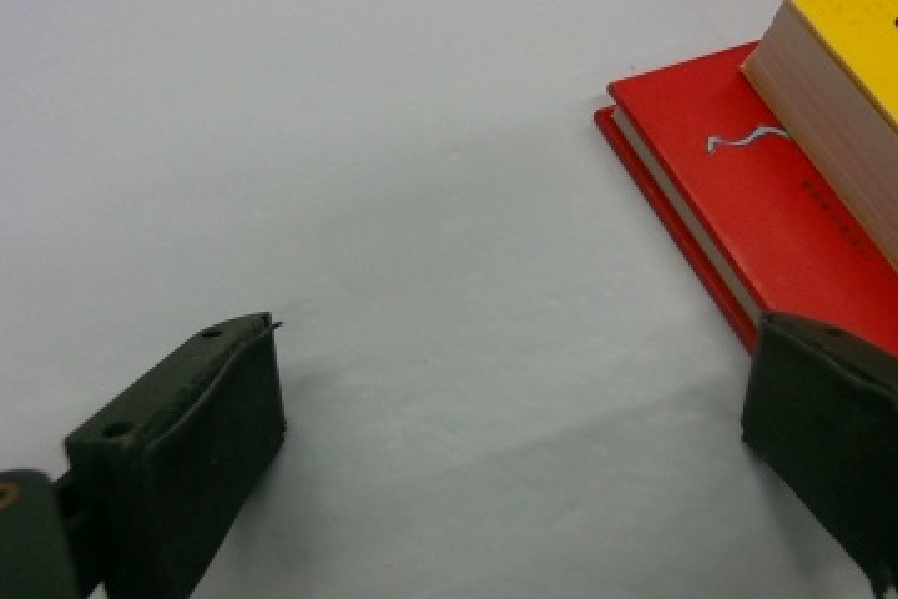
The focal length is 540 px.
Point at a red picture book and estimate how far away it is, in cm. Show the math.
Position in the image: (782, 255)
Edges: (701, 277), (832, 191)
Size in the image = √((832 − 701)² + (277 − 191)²) = 157 px
Real size ≈ 3.1 cm
Distance from the camera = focal length × real size ÷ size in the image = 540 × 3.1 ÷ 157 = 10.7 cm
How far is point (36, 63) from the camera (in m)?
0.137
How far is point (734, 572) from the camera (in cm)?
9.0
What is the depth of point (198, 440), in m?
0.066
